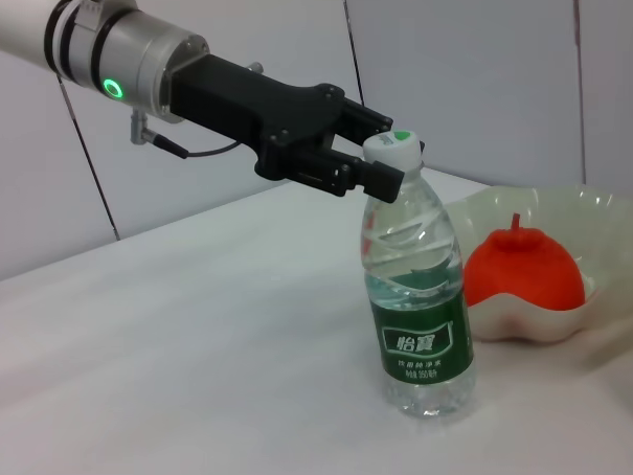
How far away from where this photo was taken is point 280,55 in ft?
2.903

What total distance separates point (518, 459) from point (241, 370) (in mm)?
227

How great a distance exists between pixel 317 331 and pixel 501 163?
1.136 ft

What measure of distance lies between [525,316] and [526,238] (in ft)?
0.232

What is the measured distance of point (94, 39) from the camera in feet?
1.177

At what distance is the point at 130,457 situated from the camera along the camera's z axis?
438 mm

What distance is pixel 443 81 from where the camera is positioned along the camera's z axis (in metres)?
0.787

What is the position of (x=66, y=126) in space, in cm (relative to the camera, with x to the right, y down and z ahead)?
(-31.1, -13.9, 79.7)

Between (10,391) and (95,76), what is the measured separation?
1.045 feet

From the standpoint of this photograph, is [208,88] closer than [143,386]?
Yes

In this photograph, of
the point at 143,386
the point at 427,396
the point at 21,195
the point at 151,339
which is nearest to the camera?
the point at 427,396

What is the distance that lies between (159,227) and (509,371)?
566mm

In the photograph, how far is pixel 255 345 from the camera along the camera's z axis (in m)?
0.540

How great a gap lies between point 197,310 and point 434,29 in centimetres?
43.7

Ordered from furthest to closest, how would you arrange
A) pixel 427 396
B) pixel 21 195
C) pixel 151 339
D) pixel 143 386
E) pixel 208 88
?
1. pixel 21 195
2. pixel 151 339
3. pixel 143 386
4. pixel 427 396
5. pixel 208 88

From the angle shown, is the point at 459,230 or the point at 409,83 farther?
the point at 409,83

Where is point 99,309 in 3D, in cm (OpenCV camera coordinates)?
(-22.7, 7.5, 67.0)

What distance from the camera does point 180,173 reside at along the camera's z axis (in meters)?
0.877

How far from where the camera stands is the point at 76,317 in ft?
2.169

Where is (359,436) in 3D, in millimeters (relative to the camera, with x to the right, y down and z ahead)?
(28, 129, 410)

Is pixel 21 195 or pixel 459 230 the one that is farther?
pixel 21 195

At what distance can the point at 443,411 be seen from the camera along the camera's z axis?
40.3 cm

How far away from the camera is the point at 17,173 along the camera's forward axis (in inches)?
31.00
